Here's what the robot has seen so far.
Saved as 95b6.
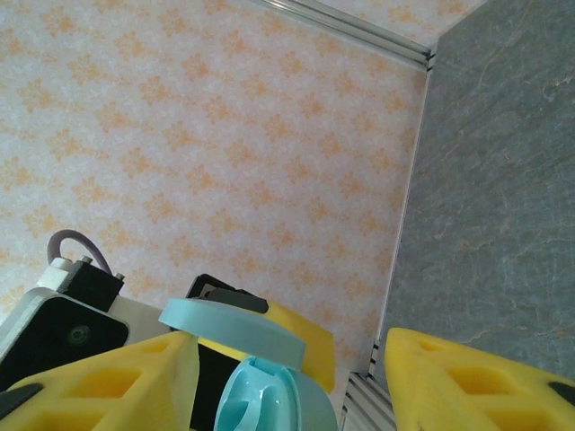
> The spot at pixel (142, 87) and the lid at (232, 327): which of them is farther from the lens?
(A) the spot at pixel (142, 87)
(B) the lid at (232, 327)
(A) the spot at pixel (142, 87)
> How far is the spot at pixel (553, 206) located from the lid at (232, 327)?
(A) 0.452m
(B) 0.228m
(A) 0.452m
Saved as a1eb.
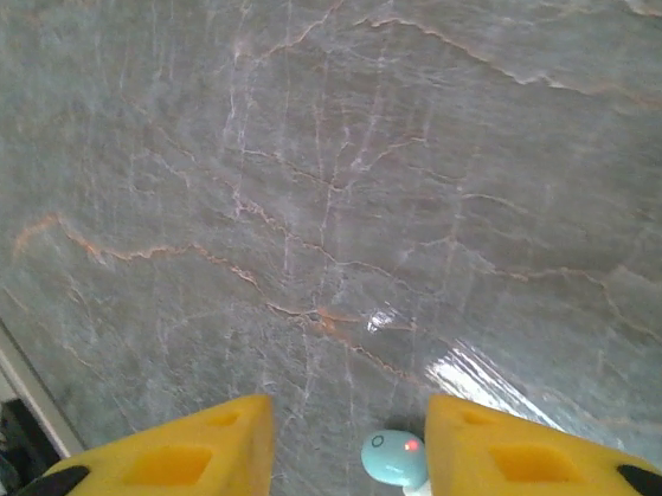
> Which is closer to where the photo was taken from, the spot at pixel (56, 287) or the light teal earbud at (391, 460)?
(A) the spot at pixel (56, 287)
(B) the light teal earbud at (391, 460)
(B) the light teal earbud at (391, 460)
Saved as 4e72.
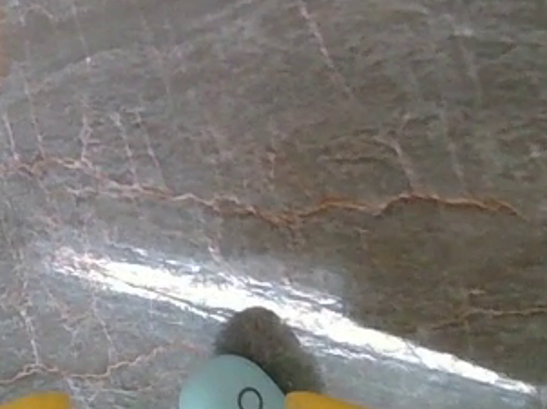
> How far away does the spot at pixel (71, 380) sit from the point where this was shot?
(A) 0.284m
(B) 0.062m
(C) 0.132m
(C) 0.132m
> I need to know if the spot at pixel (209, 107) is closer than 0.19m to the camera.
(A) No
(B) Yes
(B) Yes
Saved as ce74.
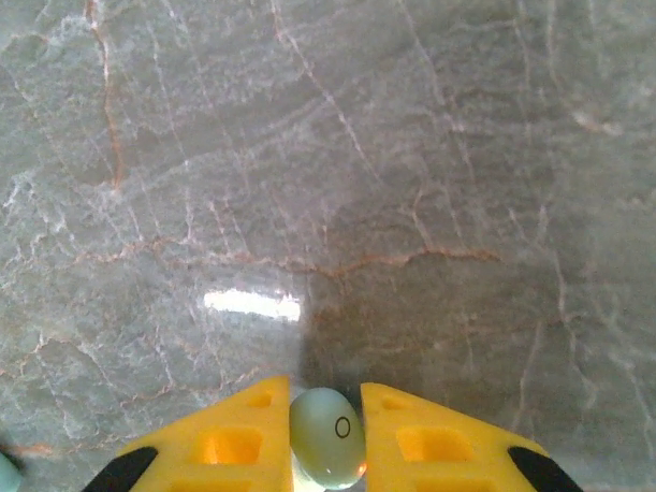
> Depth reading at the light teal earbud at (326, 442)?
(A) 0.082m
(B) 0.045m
(A) 0.082m
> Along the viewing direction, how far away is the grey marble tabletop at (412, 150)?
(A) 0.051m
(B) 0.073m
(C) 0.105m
(B) 0.073m
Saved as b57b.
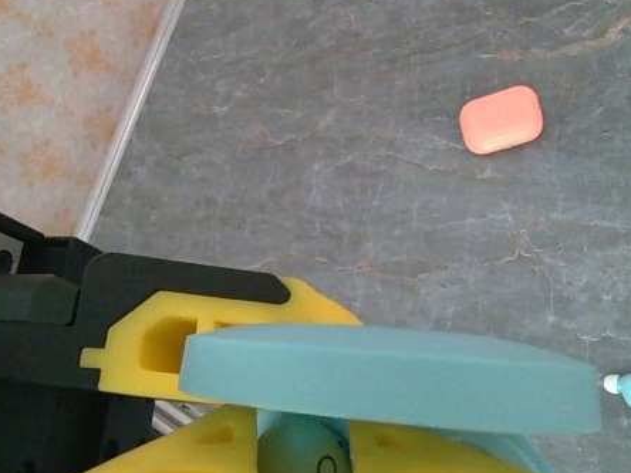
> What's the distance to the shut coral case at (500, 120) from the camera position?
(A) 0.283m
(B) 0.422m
(B) 0.422m
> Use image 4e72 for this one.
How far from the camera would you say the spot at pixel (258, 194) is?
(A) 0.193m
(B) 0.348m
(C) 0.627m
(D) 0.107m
(D) 0.107m
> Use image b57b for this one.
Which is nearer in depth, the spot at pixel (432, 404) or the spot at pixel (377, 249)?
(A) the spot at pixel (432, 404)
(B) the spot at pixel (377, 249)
(A) the spot at pixel (432, 404)
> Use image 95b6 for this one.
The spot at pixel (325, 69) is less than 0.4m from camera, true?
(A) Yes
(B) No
(B) No
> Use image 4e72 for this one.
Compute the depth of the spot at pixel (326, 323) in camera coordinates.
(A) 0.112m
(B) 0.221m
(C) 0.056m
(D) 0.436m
(A) 0.112m
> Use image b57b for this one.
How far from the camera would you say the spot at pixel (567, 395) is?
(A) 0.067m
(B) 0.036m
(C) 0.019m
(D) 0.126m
(A) 0.067m
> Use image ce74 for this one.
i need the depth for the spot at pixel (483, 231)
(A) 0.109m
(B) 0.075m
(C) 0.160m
(B) 0.075m
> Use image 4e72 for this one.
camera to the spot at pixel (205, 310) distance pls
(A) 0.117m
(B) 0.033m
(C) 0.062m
(A) 0.117m
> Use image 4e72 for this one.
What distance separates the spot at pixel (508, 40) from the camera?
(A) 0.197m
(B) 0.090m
(B) 0.090m
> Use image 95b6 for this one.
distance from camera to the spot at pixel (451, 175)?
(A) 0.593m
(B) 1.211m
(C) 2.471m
(A) 0.593m
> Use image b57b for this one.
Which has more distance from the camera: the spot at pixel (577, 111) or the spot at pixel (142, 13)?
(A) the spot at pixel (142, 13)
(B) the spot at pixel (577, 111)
(A) the spot at pixel (142, 13)
